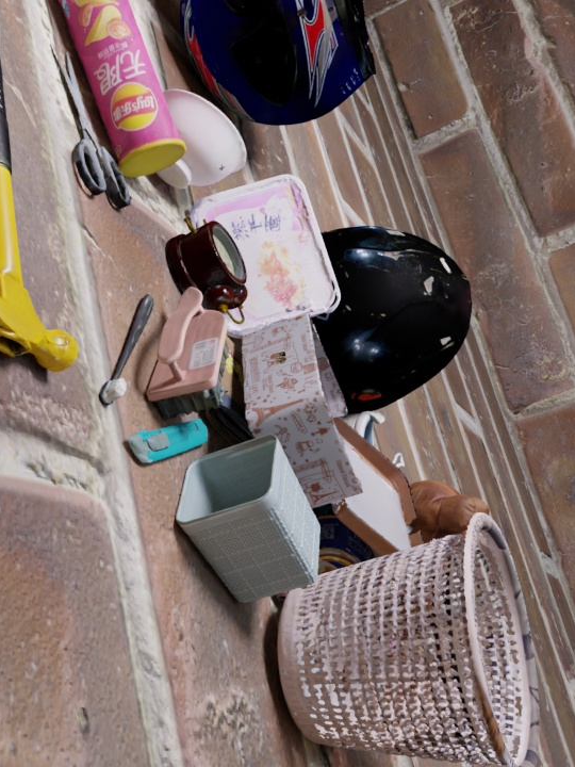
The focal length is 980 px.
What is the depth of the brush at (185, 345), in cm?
89.8
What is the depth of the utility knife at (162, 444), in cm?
85.1
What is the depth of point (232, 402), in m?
0.978
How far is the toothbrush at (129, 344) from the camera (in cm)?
84.9
